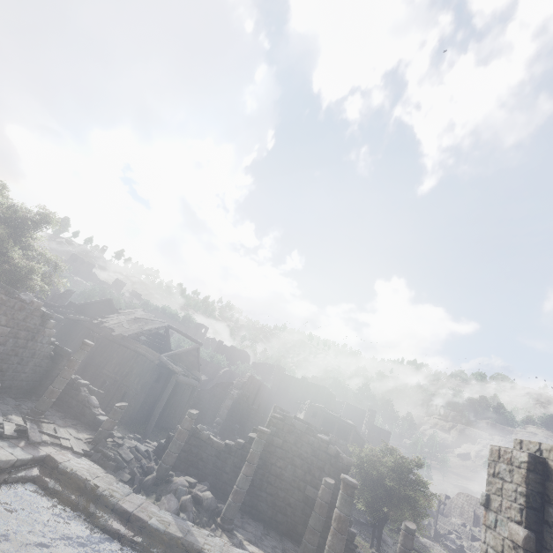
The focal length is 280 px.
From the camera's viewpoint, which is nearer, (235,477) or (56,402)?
(235,477)

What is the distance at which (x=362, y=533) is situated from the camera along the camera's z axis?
28.2 meters

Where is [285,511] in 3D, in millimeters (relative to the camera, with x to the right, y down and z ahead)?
(448, 11735, 13941)

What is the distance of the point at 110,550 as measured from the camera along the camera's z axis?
8.11 m

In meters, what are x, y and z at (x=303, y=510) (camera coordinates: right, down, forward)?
(1.37, 11.71, 13.96)

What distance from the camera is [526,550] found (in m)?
5.60

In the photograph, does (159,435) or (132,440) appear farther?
(159,435)

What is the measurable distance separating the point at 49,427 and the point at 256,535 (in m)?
10.6

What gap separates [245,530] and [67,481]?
7529 mm

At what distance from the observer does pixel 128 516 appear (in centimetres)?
932

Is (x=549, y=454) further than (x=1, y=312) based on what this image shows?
No

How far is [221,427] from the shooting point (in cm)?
2947

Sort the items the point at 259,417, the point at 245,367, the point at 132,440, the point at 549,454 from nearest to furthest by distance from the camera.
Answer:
the point at 549,454
the point at 132,440
the point at 259,417
the point at 245,367

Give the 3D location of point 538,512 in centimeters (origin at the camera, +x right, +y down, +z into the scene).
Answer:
(553, 501, 588)

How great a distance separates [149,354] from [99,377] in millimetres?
4574

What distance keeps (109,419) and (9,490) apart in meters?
4.98

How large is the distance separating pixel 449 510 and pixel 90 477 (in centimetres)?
6357

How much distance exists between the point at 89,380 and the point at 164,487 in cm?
1696

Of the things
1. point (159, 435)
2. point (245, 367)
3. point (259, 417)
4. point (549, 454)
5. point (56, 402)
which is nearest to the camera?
point (549, 454)

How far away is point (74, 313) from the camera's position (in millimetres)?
28576

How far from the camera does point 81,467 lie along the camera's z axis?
10.3 metres

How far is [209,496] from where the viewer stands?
40.0 feet

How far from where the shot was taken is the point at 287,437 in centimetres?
1534
